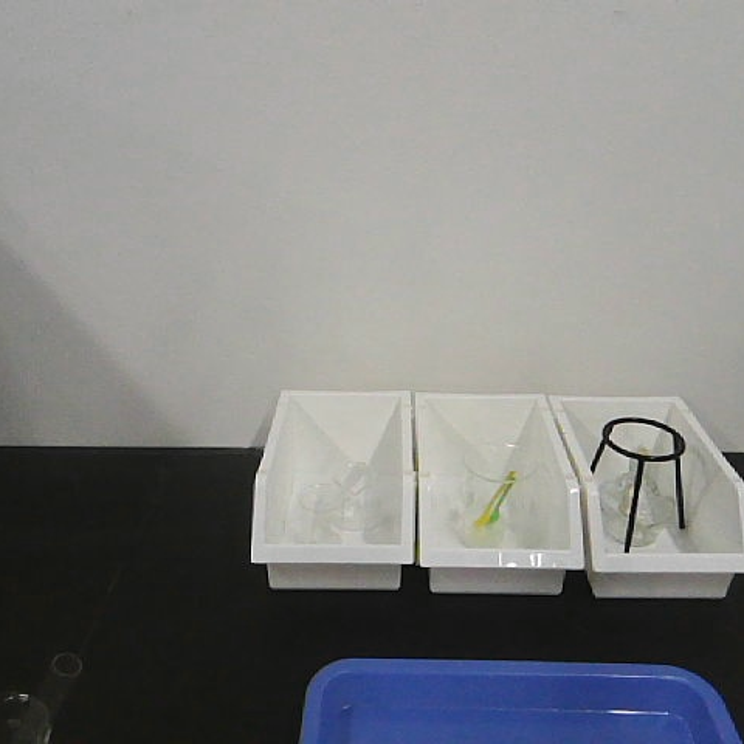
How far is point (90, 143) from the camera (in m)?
0.85
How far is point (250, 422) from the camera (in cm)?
98.6
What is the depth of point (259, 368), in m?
0.96
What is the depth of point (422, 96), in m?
0.83
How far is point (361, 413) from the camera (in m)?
0.91
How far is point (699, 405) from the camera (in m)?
0.97
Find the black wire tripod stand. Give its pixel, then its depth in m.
(611, 425), 0.895 m
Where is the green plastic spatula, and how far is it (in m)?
(493, 512), 0.827 m
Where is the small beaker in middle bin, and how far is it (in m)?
(485, 465), 0.911 m
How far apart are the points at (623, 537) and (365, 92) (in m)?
0.56
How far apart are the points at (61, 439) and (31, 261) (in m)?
0.24
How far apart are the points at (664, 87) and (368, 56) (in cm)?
31.9
